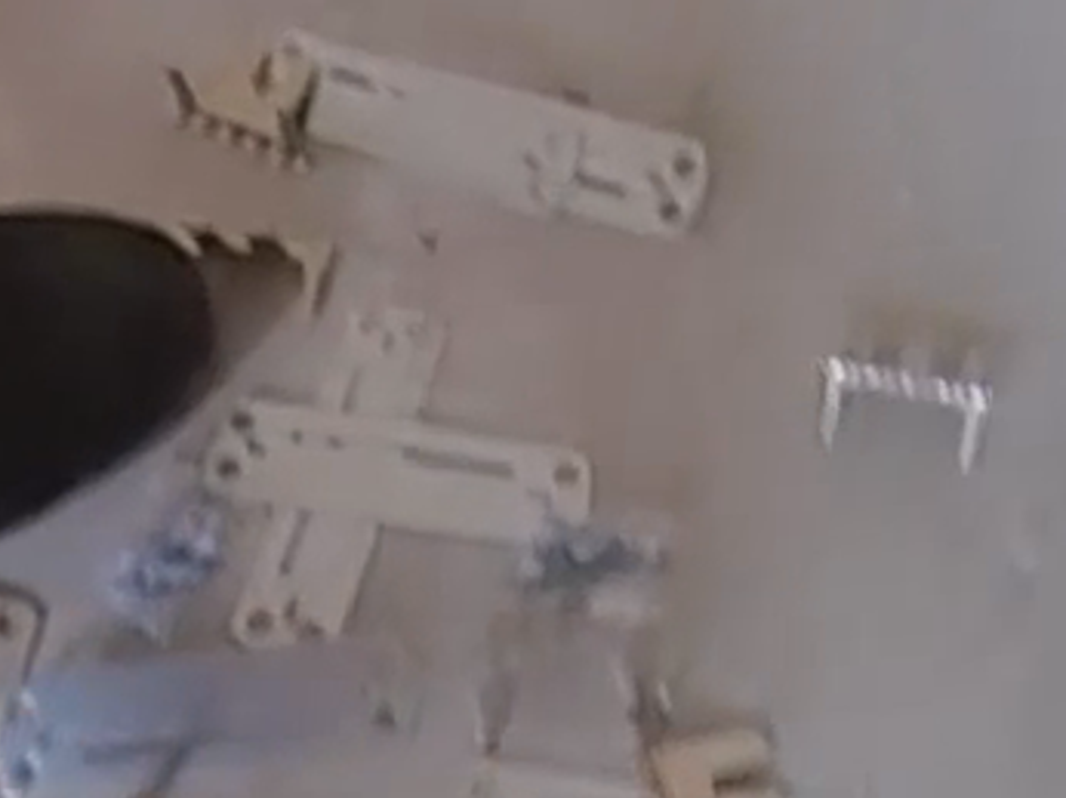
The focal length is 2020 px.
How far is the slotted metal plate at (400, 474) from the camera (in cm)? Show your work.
Opposite edges: (210, 445), (590, 508)
True size ~ 9.6 cm
Size in pixels = sqrt((590 - 210)**2 + (508 - 445)**2) = 385 px
Distance = focal length * true size / size in pixels = 2020 * 9.6 / 385 = 50.4 cm
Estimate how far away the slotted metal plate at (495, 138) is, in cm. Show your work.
Opposite edges: (301, 97), (707, 197)
True size ~ 11.5 cm
Size in pixels = sqrt((707 - 301)**2 + (197 - 97)**2) = 418 px
Distance = focal length * true size / size in pixels = 2020 * 11.5 / 418 = 55.6 cm
